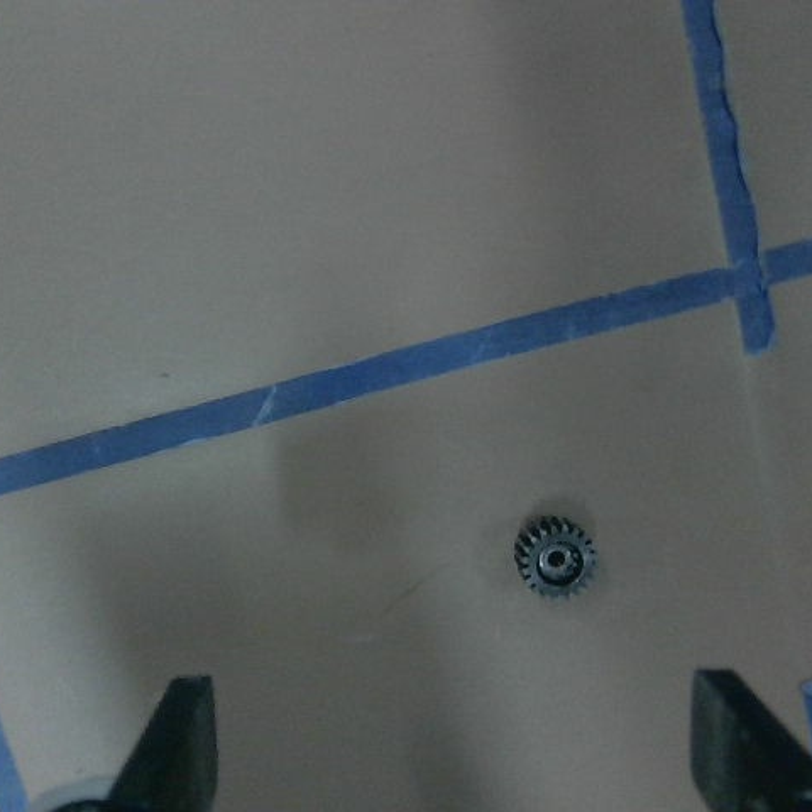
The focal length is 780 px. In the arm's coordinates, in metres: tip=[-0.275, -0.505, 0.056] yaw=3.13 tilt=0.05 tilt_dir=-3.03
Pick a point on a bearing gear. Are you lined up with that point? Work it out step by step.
Bearing gear: at (554, 548)
Going straight down, the gripper lands at: (419, 581)
Offset right in the picture ≈ 0.038 m
Offset up in the picture ≈ 0.010 m
Picture right, in the arm's axes = (cos(yaw), sin(yaw)) = (cos(3.13), sin(3.13)) = (-1.000, 0.012)
Picture up, in the arm's axes = (-sin(yaw), cos(yaw)) = (-0.012, -1.000)
Move = offset right × picture right + offset up × picture up = 0.038 × (-1.000, 0.012) + 0.010 × (-0.012, -1.000) = (-0.038, -0.010) m
Goal = tip + move = (-0.275, -0.505) + (-0.038, -0.010) = (-0.313, -0.515) m
Distance to move = √((-0.038)² + (-0.010)²) = 0.039 m
Lined up (within 0.02 m)? 0.039 ≥ 0.02, so no
